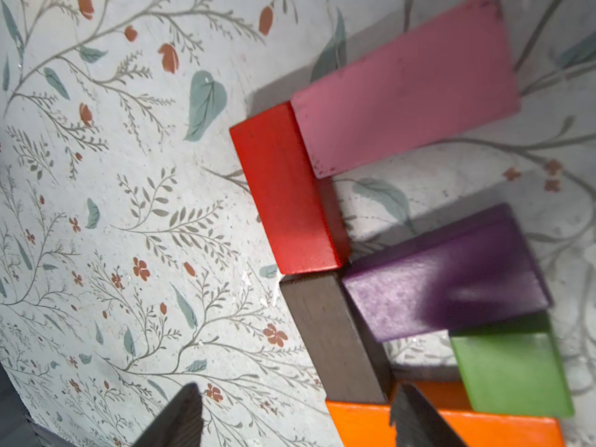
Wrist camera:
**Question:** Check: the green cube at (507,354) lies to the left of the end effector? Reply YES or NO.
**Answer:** NO.

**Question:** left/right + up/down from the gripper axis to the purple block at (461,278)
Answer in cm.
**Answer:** Right: 5 cm, up: 3 cm.

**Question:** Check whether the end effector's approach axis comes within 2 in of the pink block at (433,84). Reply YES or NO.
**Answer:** NO.

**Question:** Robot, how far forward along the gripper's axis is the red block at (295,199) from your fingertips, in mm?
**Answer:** 47 mm.

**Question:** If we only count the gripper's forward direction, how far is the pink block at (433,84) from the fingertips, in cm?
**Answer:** 3 cm.

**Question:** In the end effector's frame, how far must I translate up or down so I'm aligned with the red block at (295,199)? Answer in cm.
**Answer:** Up: 4 cm.

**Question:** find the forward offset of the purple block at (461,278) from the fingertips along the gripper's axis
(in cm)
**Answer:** 2 cm.

